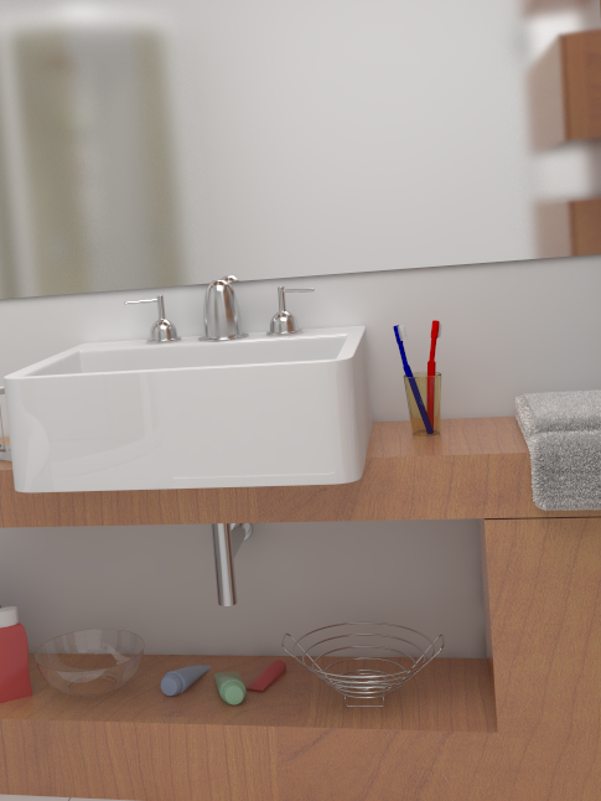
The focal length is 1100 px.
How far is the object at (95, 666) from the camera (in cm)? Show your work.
Endpoints: (35, 659), (140, 659)
True size ≈ 23.6 cm
Apparent size = 140 - 35 = 105 px
Distance from the camera = focal length * true size / apparent size = 1100 * 23.6 / 105 = 247.2 cm
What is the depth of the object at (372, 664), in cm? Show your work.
Endpoints: (283, 647), (443, 647)
True size ≈ 33.4 cm
Apparent size = 443 - 283 = 160 px
Distance from the camera = focal length * true size / apparent size = 1100 * 33.4 / 160 = 229.6 cm
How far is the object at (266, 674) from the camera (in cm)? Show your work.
Endpoints: (250, 691), (283, 661)
True size ≈ 9.8 cm
Apparent size = sqrt((283 - 250)^2 + (691 - 661)^2) = 45 px
Distance from the camera = focal length * true size / apparent size = 1100 * 9.8 / 45 = 239.6 cm
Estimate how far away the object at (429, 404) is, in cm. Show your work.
Endpoints: (422, 372), (422, 435)
True size ≈ 12.9 cm
Apparent size = 435 - 372 = 63 px
Distance from the camera = focal length * true size / apparent size = 1100 * 12.9 / 63 = 225.2 cm
